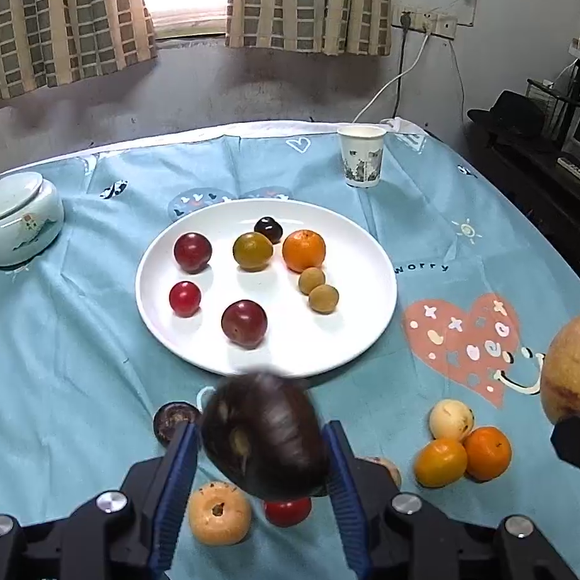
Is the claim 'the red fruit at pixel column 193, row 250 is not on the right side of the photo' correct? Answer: Yes.
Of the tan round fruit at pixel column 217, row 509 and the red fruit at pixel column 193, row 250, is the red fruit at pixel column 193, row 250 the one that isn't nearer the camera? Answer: Yes.
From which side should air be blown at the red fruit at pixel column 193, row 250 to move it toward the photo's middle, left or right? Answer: Left.
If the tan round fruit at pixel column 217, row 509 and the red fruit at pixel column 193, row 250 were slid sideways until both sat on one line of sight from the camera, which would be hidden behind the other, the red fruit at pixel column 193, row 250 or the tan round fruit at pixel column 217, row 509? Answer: The red fruit.
